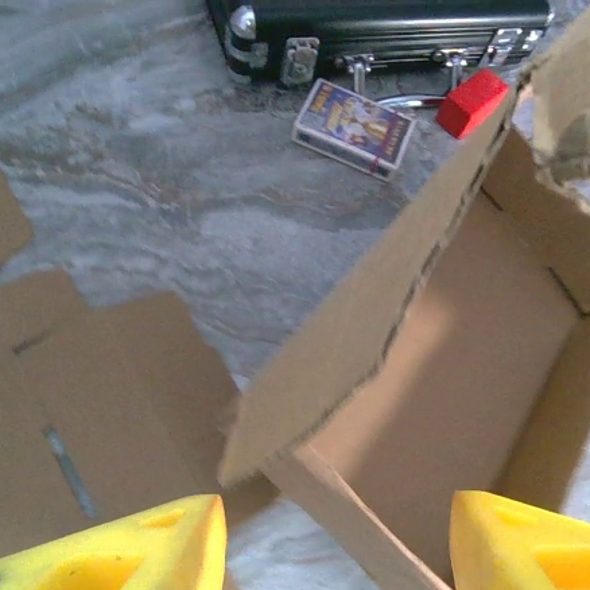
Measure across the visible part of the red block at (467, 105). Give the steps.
Real size ≈ 6.7 cm
Edges: (444, 127), (498, 77)
Apparent size = √((498 - 444)² + (127 - 77)²) = 74 px
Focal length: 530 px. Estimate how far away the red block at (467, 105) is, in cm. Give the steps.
Distance = focal length × real size / apparent size = 530 × 6.7 / 74 = 48.0 cm
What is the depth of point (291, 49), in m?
0.404
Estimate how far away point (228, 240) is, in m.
0.378
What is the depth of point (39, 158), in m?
0.371
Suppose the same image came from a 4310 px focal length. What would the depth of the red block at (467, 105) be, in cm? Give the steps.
Distance = focal length × real size / apparent size = 4310 × 6.7 / 74 = 390.2 cm
